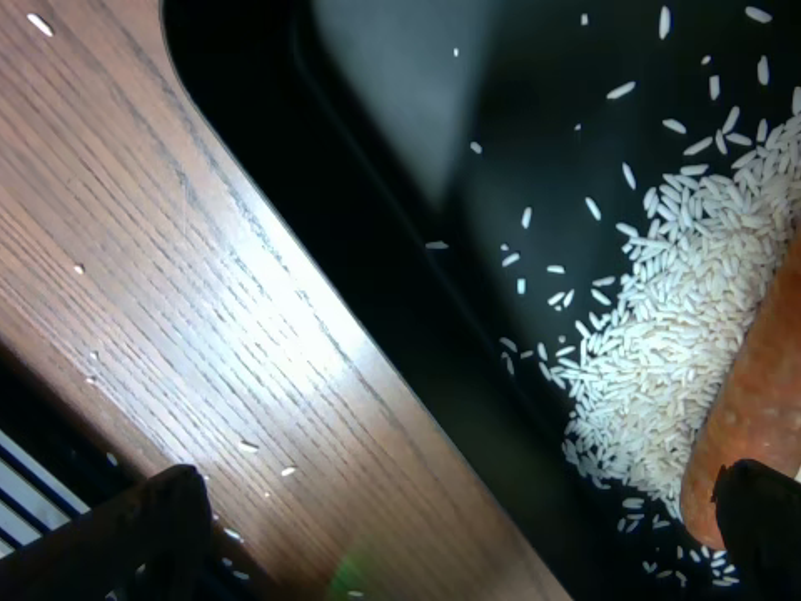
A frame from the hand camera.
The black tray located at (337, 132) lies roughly 10.1 cm from the fingertips.
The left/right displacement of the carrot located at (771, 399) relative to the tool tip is 8.6 cm to the right.
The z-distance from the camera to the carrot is 14.6 cm.
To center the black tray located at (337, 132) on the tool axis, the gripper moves 3.2 cm to the left and 4.8 cm up.
